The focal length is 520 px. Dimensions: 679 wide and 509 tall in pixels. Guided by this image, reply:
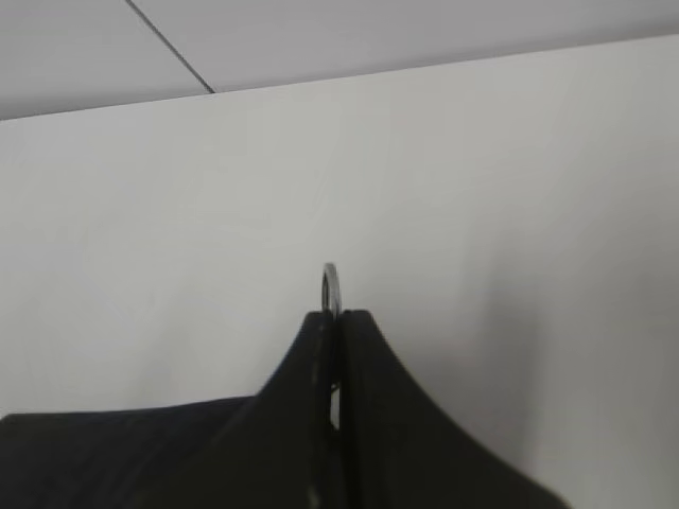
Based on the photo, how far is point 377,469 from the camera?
63mm

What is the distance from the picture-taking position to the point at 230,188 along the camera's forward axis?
38.2 cm

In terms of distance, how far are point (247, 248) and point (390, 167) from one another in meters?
0.11

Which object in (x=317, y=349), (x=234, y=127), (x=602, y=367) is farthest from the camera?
(x=234, y=127)

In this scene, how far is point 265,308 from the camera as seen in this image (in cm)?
31.5

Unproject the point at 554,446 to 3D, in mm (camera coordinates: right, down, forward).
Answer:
(84, 84, 209)

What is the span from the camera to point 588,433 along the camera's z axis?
20.5cm

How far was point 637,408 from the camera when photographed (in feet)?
0.66

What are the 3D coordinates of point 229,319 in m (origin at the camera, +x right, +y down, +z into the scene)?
(-0.070, 0.053, 0.325)

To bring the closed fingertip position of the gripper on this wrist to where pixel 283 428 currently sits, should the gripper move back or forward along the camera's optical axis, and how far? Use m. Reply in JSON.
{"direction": "back", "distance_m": 0.048}

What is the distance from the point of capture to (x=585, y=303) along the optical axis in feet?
0.75

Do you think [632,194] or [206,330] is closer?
[632,194]

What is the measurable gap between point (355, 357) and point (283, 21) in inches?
13.20

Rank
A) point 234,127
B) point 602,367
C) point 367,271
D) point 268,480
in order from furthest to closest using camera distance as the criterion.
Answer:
point 234,127 → point 367,271 → point 602,367 → point 268,480

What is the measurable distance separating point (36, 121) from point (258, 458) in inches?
25.04

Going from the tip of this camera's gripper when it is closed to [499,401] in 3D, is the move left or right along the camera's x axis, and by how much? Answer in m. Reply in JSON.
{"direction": "right", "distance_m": 0.069}

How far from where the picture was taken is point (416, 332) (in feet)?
0.85

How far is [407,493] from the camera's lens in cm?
5.8

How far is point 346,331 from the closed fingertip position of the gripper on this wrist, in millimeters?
19

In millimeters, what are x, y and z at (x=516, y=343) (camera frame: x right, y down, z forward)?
(78, 48, 235)

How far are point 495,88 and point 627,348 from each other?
16.9cm

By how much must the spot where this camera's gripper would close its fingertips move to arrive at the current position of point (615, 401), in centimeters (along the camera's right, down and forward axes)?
(10.9, 4.0, 8.5)

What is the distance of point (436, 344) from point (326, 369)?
0.17 m

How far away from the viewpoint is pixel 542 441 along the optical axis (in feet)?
0.69

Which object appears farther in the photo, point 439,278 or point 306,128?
point 306,128

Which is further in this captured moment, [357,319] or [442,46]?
[442,46]

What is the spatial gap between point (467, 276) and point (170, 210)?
0.25 metres
